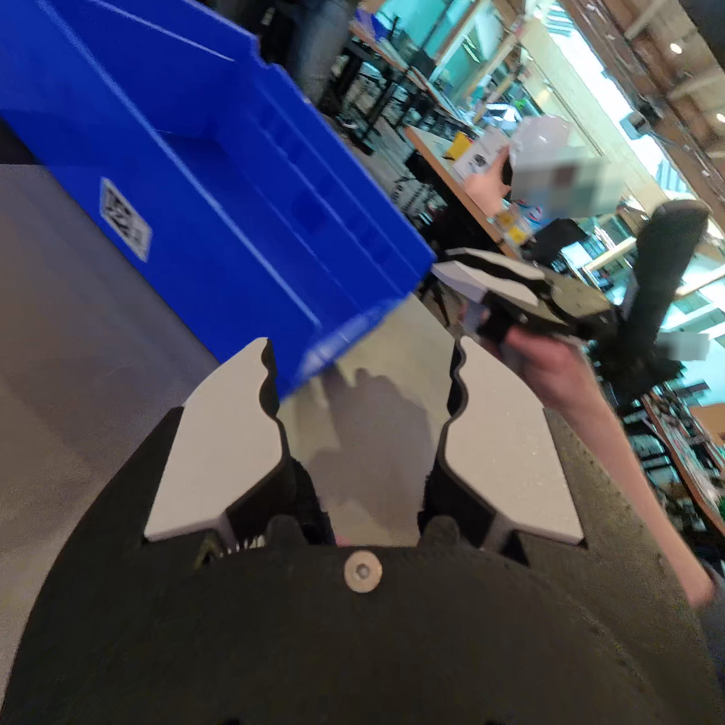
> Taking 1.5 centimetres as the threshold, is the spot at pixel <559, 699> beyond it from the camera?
Yes.
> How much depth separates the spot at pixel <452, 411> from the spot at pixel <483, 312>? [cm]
16.3
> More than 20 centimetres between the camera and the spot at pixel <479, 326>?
Yes.
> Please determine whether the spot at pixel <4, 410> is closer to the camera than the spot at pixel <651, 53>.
Yes.
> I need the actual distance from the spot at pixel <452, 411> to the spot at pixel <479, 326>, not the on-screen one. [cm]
19.5
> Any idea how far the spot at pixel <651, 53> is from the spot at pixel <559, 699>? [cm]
835.3
